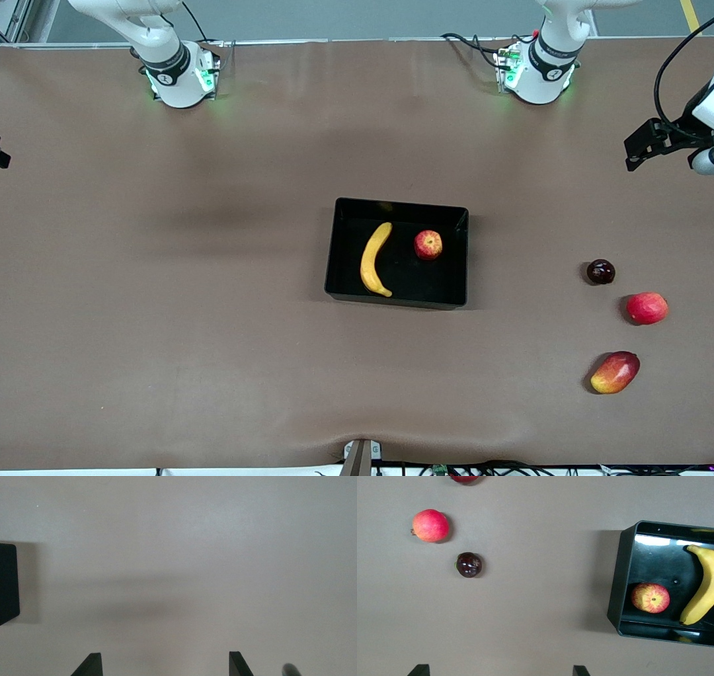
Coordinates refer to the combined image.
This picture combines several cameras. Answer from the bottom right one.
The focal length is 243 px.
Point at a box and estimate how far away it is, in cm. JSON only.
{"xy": [616, 590], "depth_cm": 55.1}
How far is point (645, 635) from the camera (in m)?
0.539
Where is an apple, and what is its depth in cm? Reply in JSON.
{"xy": [649, 598], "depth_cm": 53.2}
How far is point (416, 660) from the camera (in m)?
0.657
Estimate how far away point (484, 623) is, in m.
0.630
